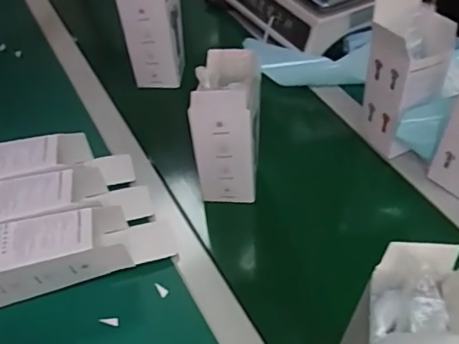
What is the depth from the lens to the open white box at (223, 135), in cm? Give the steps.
Opposite edges: (226, 48), (220, 202)
Real span parallel to the image plane ≈ 19.8 cm
Span in pixels = √((226 − 220)² + (202 − 48)²) = 154 px
Focal length ≈ 510 px
Distance from the camera = focal length × real span ÷ span in pixels = 510 × 19.8 ÷ 154 = 65.6 cm
